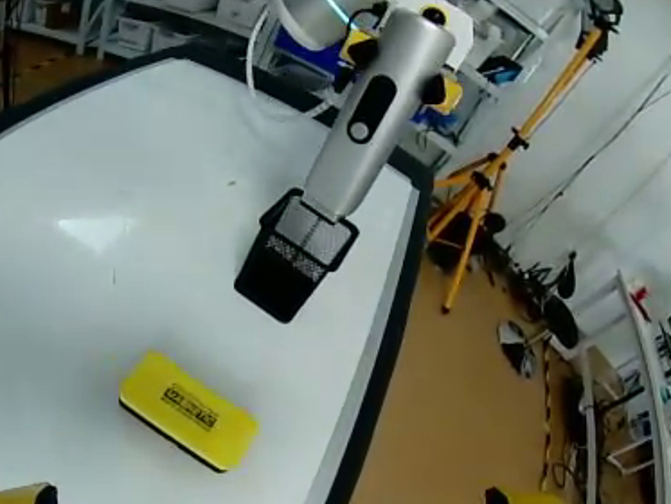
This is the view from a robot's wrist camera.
| point-to-point distance the spot at [594, 339]–the eraser at [186, 413] | 281 cm. |
| point-to-point distance the spot at [60, 346]–the spot at [171, 31] | 237 cm. |
| point-to-point distance the spot at [544, 186]–the spot at [466, 119] | 70 cm. |
| point-to-point distance the spot at [509, 112]–the spot at [173, 188] | 228 cm. |
| farther from lens, the spot at [173, 188] or the spot at [60, 346] | The spot at [173, 188]. |
| depth order the spot at [466, 119] vs the eraser at [186, 413] - farther | The spot at [466, 119]. |
